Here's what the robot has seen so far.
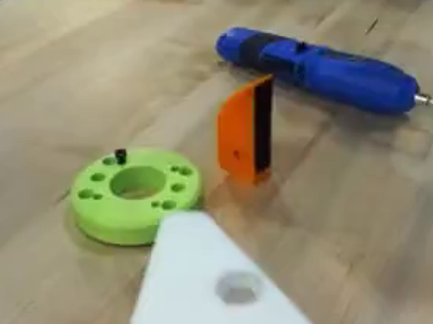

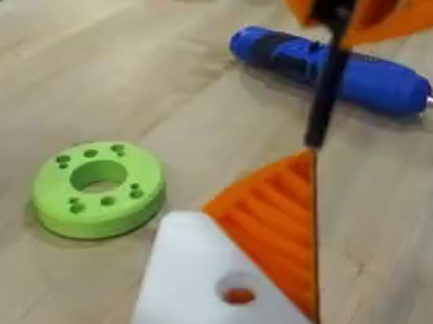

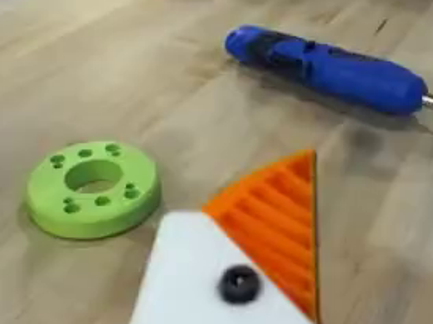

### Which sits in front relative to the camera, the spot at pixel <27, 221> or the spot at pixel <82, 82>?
the spot at pixel <27, 221>

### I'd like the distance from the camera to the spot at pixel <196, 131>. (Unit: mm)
495 mm

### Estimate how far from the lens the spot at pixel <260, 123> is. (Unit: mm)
504 mm

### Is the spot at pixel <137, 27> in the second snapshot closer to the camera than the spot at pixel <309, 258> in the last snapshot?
no

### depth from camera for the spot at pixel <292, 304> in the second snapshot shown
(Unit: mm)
138 mm

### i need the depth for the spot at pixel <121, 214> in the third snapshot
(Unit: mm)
391 mm

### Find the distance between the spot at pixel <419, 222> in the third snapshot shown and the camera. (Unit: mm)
398 mm

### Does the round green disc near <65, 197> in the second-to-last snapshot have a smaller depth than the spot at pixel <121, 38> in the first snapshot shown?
yes

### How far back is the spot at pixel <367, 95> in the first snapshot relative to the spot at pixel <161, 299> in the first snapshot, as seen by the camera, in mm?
362 mm

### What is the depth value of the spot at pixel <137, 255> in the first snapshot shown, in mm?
388 mm

